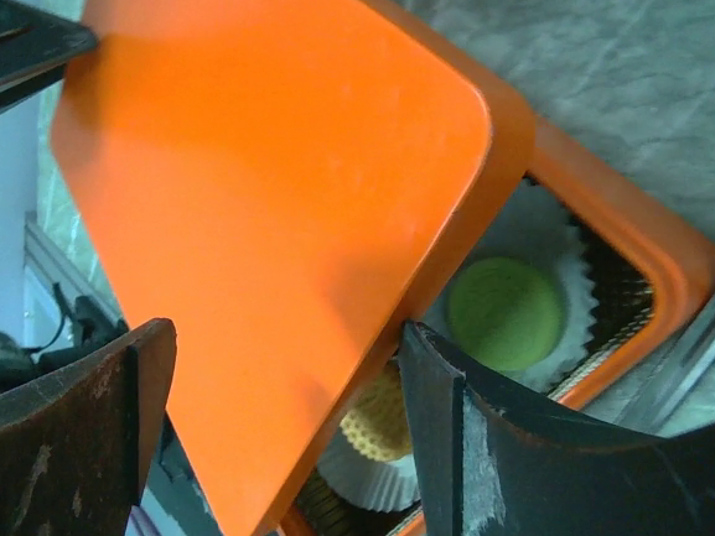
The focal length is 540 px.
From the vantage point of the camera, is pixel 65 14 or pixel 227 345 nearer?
pixel 227 345

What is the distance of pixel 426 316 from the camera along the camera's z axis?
9.32 inches

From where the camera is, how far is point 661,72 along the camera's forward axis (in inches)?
7.15

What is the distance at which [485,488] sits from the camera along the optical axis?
0.083 m

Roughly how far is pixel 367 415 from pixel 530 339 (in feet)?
0.271

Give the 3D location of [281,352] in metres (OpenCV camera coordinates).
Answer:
(-0.026, 0.028, 0.178)

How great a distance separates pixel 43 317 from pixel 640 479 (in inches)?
28.82

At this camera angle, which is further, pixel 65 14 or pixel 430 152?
pixel 65 14

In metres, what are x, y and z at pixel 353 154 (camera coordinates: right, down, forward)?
(-0.001, -0.033, 0.157)

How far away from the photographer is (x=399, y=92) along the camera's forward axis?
146mm

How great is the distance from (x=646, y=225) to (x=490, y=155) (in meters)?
0.052

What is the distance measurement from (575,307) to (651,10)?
0.328 feet

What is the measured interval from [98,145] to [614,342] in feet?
0.924

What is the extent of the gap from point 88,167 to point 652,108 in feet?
0.950

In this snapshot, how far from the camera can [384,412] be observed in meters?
0.243

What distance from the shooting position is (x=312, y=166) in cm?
17.0

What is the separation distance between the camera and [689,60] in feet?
0.579

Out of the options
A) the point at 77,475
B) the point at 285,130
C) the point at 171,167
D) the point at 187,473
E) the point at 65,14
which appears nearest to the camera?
the point at 77,475

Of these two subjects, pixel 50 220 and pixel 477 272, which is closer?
pixel 477 272

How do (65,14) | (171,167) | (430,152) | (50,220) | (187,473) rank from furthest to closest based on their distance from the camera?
(50,220), (65,14), (187,473), (171,167), (430,152)

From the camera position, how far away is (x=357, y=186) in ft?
0.511

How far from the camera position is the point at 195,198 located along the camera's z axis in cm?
22.3

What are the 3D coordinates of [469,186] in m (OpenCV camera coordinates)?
(0.026, -0.019, 0.131)
